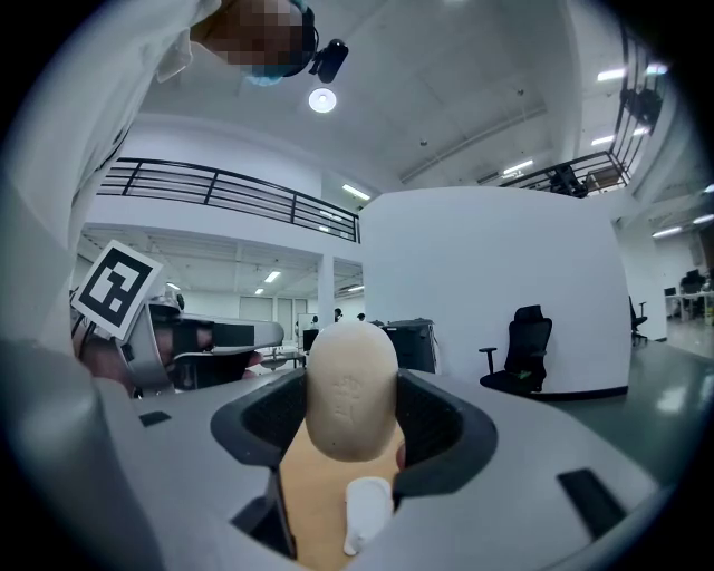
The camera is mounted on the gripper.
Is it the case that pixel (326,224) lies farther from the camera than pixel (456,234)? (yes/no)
yes
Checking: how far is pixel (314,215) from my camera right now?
3.20 meters
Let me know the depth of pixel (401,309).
2.61 meters
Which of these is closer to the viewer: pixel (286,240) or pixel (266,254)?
pixel (286,240)
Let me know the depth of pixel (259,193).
2.53 meters
